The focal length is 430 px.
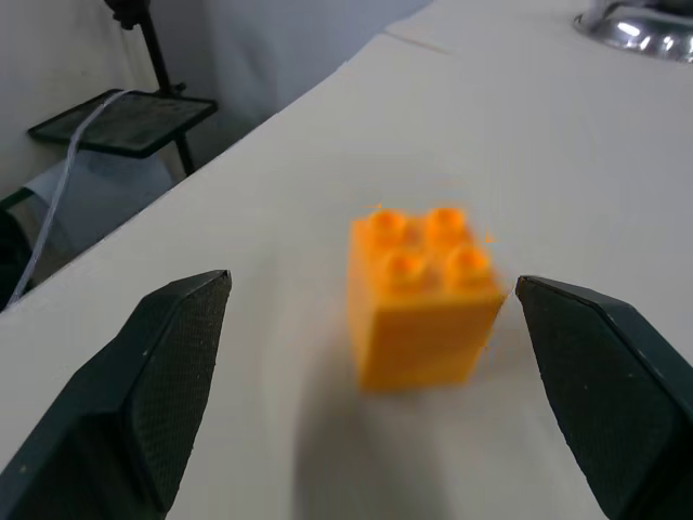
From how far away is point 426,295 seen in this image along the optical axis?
99mm

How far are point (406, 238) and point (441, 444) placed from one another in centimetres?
5.2

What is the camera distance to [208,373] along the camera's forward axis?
0.279ft

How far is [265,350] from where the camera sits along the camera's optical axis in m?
0.12

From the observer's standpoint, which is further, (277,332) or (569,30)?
(569,30)

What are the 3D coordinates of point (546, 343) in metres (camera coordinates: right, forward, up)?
(0.042, 0.089, -0.017)

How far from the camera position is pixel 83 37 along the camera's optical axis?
0.81 m

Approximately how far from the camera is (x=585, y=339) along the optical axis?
0.248 ft

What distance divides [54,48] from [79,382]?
0.95m

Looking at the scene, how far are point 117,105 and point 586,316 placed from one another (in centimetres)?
96.9

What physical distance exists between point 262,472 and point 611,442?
0.07 metres

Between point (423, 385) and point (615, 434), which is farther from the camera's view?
point (423, 385)

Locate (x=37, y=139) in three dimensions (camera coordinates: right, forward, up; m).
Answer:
(-0.563, 0.768, 0.223)

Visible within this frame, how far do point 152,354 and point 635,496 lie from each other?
0.246 feet

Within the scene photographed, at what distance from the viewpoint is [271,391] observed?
0.11 m

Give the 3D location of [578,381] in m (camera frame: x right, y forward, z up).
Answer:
(0.042, 0.077, -0.022)

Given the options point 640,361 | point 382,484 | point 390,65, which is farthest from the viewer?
point 390,65

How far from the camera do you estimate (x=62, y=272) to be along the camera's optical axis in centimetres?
14.4

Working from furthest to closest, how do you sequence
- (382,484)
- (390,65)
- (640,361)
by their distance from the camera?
(390,65) > (382,484) > (640,361)

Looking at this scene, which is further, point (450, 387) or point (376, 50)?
point (376, 50)

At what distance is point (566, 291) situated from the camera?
85 mm

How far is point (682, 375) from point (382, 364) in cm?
6.4

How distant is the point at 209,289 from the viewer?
0.292 feet
